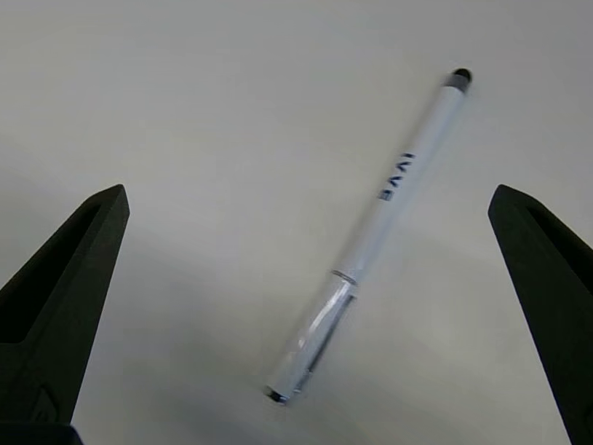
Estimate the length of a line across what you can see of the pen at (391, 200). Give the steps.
Physical span: about 17.3 cm
Endpoints: (274, 401), (467, 70)
Span in pixels = sqrt((467 - 274)^2 + (401 - 70)^2) = 383 px
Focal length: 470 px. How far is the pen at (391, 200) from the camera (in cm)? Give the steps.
Depth = focal length * physical span / span in pixels = 470 * 17.3 / 383 = 21.2 cm
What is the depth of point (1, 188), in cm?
21.4
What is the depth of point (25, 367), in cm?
7.5
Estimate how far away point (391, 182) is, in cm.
21.3
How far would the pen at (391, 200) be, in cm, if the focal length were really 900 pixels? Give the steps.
Depth = focal length * physical span / span in pixels = 900 * 17.3 / 383 = 40.7 cm
